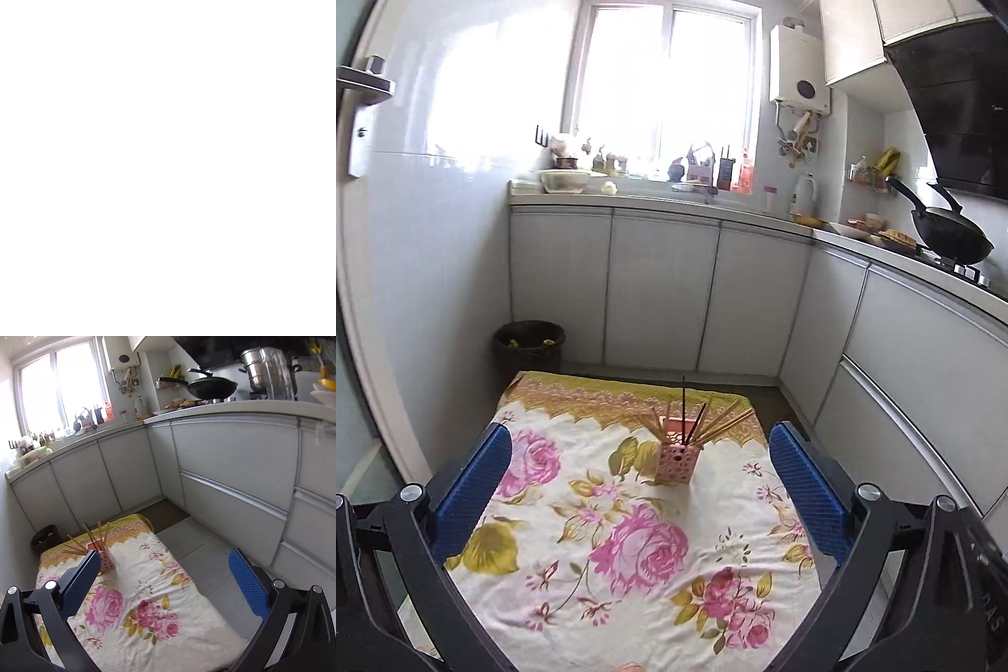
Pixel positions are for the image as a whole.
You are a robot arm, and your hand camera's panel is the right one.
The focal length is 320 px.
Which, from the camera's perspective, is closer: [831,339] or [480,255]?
[480,255]

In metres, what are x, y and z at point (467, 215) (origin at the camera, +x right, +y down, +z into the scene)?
(-0.582, -0.356, 0.735)

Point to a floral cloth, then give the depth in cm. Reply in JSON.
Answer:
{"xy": [622, 543], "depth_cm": 42.0}

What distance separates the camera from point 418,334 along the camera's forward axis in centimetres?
57.0

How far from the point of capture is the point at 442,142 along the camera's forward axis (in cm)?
51.1

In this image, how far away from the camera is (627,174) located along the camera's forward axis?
1578mm

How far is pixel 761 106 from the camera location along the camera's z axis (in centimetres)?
140.6

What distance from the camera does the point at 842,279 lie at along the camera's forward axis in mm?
1005

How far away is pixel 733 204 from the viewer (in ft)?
5.273

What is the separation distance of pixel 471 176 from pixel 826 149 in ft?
5.677

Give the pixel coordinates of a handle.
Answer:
(365, 86)

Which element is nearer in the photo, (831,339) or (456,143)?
(456,143)

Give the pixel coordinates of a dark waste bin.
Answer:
[529,344]

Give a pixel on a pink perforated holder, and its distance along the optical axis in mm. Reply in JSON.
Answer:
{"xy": [676, 463], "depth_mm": 537}

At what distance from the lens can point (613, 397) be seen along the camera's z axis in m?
0.754

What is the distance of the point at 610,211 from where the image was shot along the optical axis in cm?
109.3

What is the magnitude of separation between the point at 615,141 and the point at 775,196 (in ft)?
3.121

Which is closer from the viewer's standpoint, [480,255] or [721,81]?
[480,255]

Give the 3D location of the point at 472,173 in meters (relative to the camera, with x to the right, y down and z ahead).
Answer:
(-0.572, -0.484, 0.711)

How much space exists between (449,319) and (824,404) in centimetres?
125.9

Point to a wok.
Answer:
[950,233]

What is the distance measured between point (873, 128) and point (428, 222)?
2.005m
